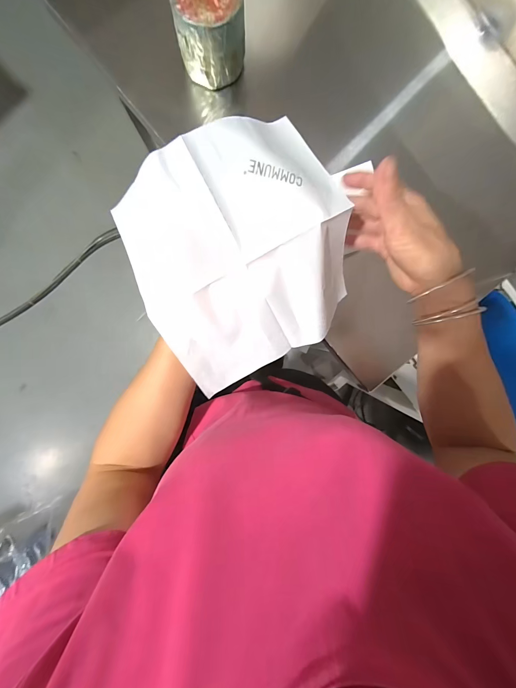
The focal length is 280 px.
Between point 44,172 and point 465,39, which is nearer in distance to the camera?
point 465,39

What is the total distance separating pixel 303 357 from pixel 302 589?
119.9 centimetres

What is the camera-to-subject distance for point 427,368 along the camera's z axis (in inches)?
12.17

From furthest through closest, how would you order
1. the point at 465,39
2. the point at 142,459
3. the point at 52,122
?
the point at 52,122, the point at 465,39, the point at 142,459

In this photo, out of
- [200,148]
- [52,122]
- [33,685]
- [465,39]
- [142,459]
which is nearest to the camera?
[33,685]

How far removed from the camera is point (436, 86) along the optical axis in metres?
0.45

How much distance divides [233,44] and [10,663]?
2.029 ft

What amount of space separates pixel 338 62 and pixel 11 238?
146.1 cm

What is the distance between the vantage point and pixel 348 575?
0.523ft

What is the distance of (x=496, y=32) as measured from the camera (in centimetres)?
42.6

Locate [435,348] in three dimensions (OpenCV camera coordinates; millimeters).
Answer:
(183, 4, 292)

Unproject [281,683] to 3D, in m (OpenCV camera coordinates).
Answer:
(0.010, 0.147, 0.123)

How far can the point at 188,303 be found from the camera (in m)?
0.28

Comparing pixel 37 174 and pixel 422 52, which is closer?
pixel 422 52

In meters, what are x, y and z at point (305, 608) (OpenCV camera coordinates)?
(0.025, 0.137, 0.147)

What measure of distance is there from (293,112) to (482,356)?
59.2 centimetres

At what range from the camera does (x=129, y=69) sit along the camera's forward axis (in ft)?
1.52

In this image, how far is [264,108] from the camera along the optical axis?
58.2 centimetres

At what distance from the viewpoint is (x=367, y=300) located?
594 mm

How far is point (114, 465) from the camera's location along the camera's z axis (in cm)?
29.5

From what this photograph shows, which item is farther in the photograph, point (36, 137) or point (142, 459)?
point (36, 137)

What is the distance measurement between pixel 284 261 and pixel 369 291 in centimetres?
38.0

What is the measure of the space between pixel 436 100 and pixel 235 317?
1.640ft
